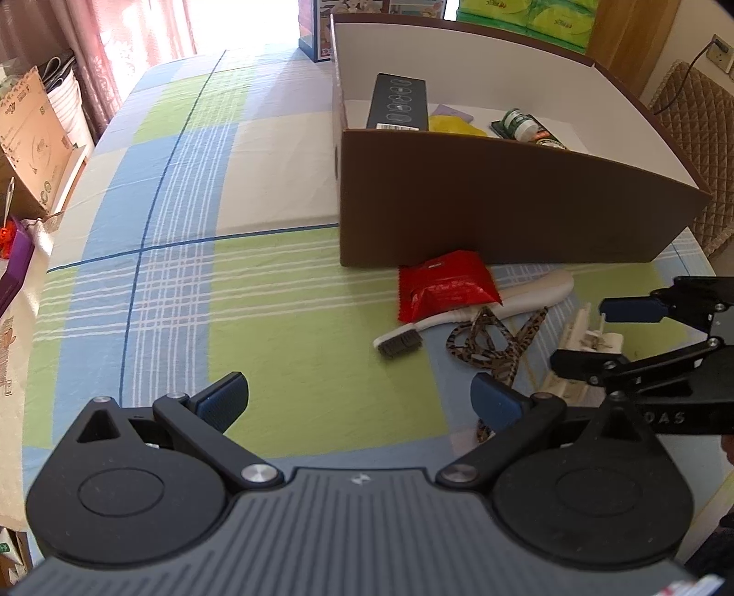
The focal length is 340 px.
Quick one: how much further out is pixel (373, 255) than the brown box located at (505, 206)?
About 4.0 centimetres
the depth at the checked tabletop located at (184, 284)?
About 24.0 centimetres
Is pixel (428, 420) less than 30 centimetres away from where the picture was taken? Reply YES or NO.
YES
Give me the depth of pixel (622, 165).
About 15.9 centimetres
